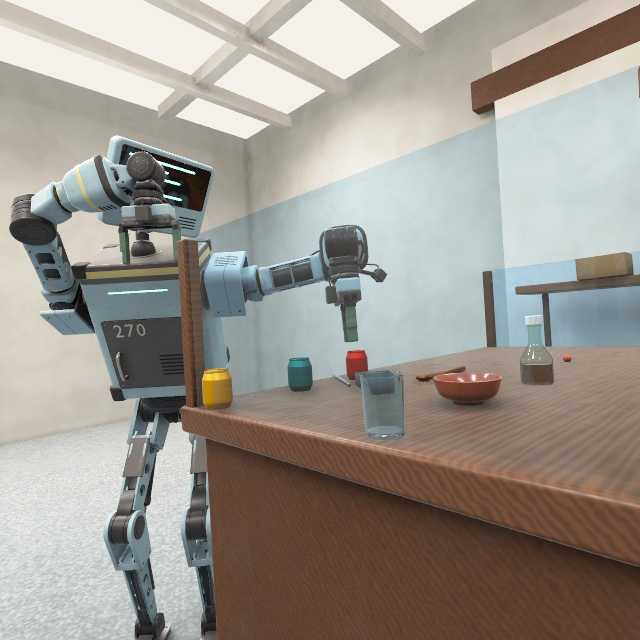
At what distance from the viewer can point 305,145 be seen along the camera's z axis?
5520mm

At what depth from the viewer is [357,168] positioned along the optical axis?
4918mm

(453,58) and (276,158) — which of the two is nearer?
(453,58)

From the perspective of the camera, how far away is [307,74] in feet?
14.392

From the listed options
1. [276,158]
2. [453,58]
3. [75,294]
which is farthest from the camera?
[276,158]

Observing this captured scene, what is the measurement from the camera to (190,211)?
1.280m

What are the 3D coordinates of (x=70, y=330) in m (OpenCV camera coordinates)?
(-0.771, 0.032, 1.300)

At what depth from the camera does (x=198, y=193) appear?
127.5cm

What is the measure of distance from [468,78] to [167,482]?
14.078 ft

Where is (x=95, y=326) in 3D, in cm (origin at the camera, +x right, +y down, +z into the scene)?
(-66.8, 1.9, 125.2)

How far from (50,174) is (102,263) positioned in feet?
14.244

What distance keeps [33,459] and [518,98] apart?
5.124 m

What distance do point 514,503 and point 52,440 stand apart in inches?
195.25

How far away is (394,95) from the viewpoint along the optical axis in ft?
14.829

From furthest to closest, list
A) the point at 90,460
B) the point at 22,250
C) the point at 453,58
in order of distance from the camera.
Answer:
1. the point at 22,250
2. the point at 453,58
3. the point at 90,460

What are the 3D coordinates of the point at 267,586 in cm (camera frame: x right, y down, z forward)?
(-8.4, 42.4, 67.0)

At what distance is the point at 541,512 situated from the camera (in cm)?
34.6

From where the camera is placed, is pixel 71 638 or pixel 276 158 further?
pixel 276 158

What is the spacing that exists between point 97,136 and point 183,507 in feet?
14.641

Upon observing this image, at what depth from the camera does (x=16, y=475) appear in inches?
126.88

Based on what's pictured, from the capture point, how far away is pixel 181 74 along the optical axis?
4.466m

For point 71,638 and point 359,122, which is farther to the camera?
point 359,122

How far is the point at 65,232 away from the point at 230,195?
7.596 feet
